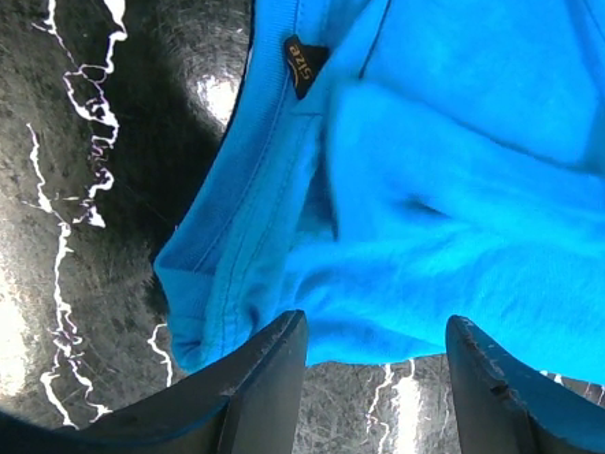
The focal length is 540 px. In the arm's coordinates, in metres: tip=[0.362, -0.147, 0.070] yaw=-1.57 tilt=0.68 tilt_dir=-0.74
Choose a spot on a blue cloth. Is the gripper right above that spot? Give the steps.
Blue cloth: at (519, 75)
Going straight down, the gripper lands at: (317, 272)
Gap right in the picture ≈ 0.085 m
Gap up in the picture ≈ 0.063 m
Picture right, in the arm's axes = (cos(yaw), sin(yaw)) = (cos(-1.57), sin(-1.57)) = (0.001, -1.000)
Picture up, in the arm's axes = (-sin(yaw), cos(yaw)) = (1.000, 0.001)
Move = gap right × picture right + gap up × picture up = 0.085 × (0.001, -1.000) + 0.063 × (1.000, 0.001) = (0.063, -0.085) m
Goal = tip + move = (0.362, -0.147) + (0.063, -0.085) = (0.425, -0.232) m
Distance to move = √(0.063² + (-0.085)²) = 0.106 m
Lined up (within 0.02 m)? 0.106 ≥ 0.02, so no
